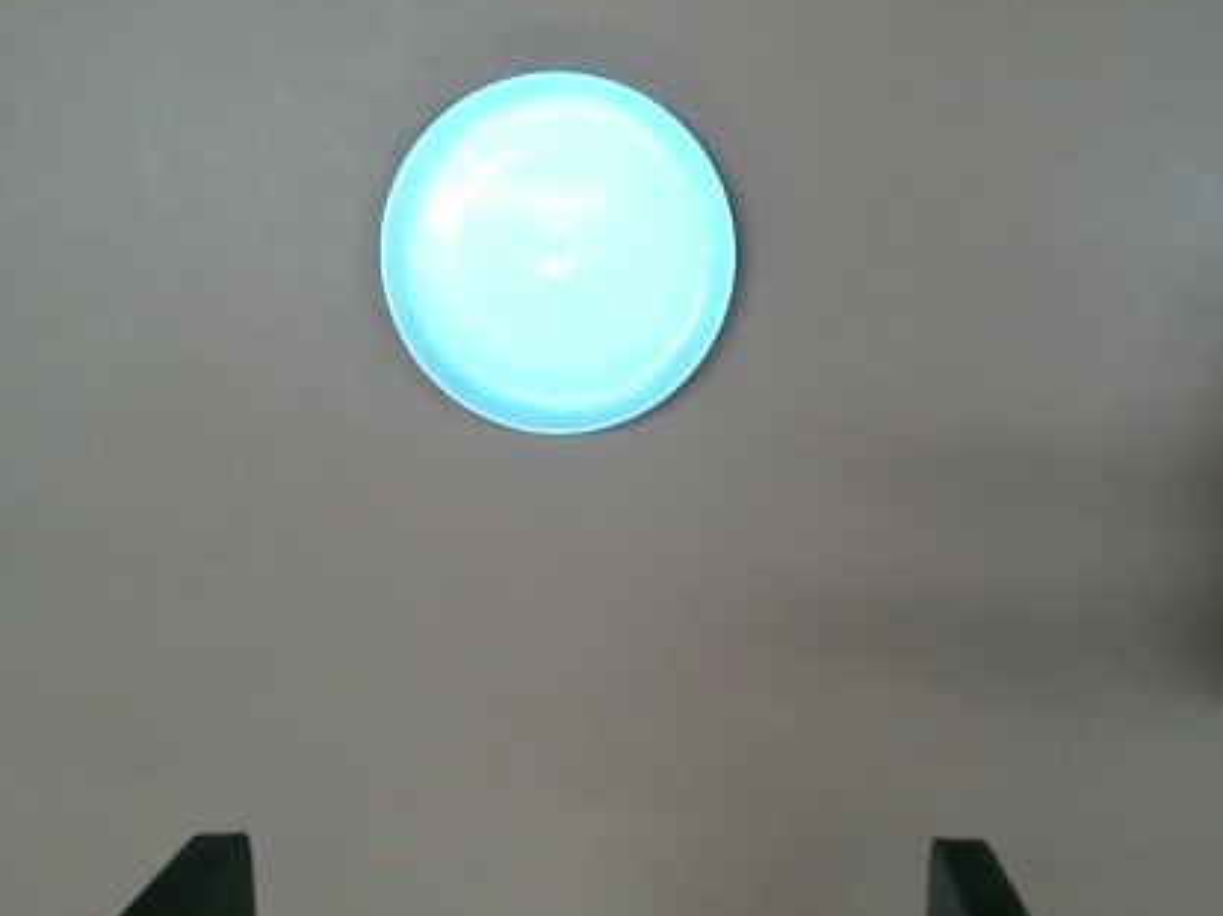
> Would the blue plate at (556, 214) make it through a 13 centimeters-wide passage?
No.
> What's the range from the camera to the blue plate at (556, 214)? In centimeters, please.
60.1 centimeters.
